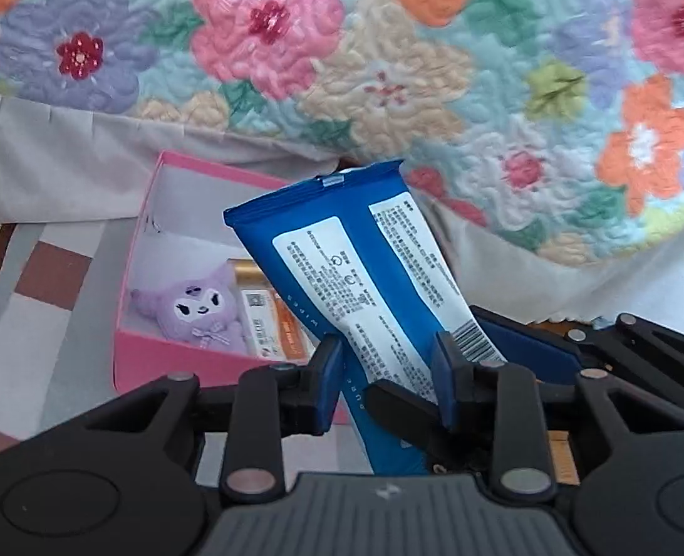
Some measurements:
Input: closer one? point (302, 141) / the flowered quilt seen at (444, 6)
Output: the flowered quilt seen at (444, 6)
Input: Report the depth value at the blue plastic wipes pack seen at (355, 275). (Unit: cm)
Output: 16.1cm
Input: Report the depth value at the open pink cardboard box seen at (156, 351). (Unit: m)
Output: 0.312m
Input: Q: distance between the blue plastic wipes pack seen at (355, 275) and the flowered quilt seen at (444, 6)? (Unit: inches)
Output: 11.5in
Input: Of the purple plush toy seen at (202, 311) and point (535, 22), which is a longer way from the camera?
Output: the purple plush toy seen at (202, 311)
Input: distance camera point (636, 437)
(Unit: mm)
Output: 62mm
